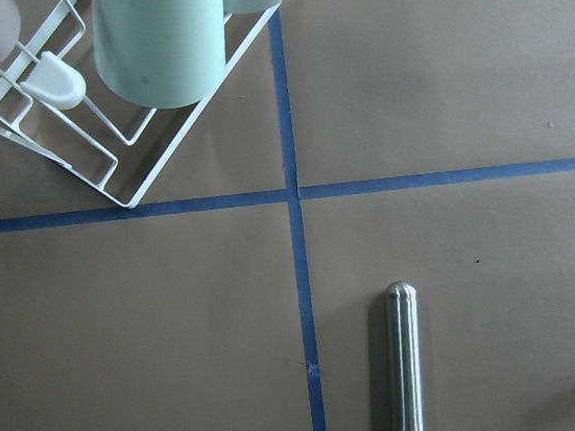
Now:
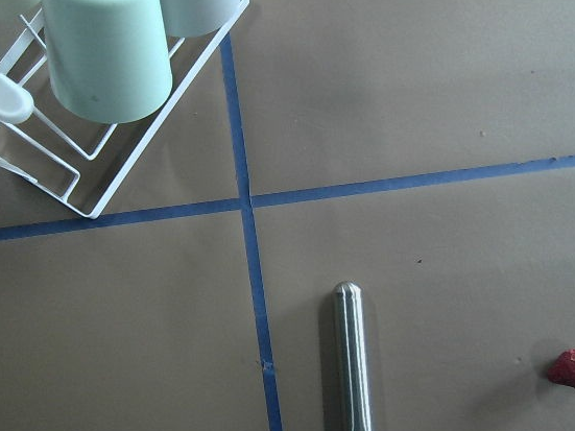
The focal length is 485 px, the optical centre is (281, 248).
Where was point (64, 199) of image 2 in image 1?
[100, 187]
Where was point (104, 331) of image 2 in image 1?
[142, 328]
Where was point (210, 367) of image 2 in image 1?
[252, 369]
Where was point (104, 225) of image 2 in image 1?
[142, 216]
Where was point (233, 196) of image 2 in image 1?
[279, 187]
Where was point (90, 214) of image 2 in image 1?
[128, 203]
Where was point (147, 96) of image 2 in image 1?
[201, 79]
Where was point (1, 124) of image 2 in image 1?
[38, 105]
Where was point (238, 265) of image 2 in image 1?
[284, 261]
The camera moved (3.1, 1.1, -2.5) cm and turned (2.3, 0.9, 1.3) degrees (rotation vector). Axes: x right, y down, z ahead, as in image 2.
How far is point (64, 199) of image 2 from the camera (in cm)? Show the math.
Match in image 1: (100, 187)
Lens distortion: small
Corrected for the turn = (100, 187) rotated by (-2.3, -0.9, -1.3) degrees = (91, 211)
Disparity in x = 91 - 64 = 27 px
Pixels from centre = 91 - 281 = -190 px
Depth = (focal length * move right - pixels from centre * move ahead) / disparity = (485 * 3.1 - (-190) * (-2.5)) / 27 = (1503.5 - 475) / 27 = 1028.5 / 27 = 38.1 cm
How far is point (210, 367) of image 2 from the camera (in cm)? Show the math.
Match in image 1: (252, 369)
Lens distortion: small
Corrected for the turn = (252, 369) rotated by (-2.3, -0.9, -1.3) degrees = (247, 391)
Disparity in x = 247 - 210 = 37 px
Pixels from centre = 247 - 281 = -34 px
Depth = (focal length * move right - pixels from centre * move ahead) / disparity = (485 * 3.1 - (-34) * (-2.5)) / 37 = (1503.5 - 85) / 37 = 1418.5 / 37 = 38.3 cm
